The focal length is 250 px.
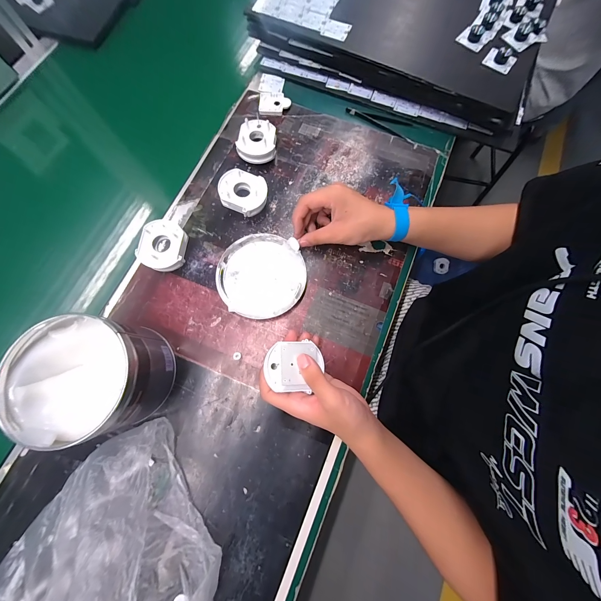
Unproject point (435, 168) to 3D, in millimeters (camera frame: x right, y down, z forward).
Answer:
(230, -225, 434)

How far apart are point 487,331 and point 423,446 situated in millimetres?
173

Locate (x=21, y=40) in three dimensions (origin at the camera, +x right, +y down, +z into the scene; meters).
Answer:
(-0.547, -0.510, 0.500)

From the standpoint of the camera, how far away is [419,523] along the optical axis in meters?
0.285

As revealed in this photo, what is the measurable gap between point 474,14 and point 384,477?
2.528ft

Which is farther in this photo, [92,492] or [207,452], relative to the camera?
[207,452]

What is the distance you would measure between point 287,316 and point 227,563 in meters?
0.297

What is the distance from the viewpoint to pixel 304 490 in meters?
0.315

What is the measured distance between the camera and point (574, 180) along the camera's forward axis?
27.6 centimetres

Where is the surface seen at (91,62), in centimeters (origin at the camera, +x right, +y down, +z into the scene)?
(-47.6, -54.3, 58.2)

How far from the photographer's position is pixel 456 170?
3.595ft

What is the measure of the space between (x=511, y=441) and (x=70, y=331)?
458 mm

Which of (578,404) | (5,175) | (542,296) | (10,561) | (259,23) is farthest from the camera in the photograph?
(5,175)

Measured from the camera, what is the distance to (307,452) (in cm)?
32.5

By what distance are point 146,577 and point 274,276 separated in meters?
0.389

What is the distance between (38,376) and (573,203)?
1.881 feet

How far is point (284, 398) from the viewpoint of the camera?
0.969 ft

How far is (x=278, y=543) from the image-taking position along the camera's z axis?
0.301 metres

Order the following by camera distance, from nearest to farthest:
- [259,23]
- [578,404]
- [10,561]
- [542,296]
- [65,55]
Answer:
[578,404]
[542,296]
[10,561]
[259,23]
[65,55]

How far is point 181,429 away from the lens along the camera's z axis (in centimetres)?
32.7

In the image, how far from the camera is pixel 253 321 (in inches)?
14.40

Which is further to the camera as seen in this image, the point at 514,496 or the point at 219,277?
the point at 219,277

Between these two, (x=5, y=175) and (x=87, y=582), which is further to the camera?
(x=5, y=175)
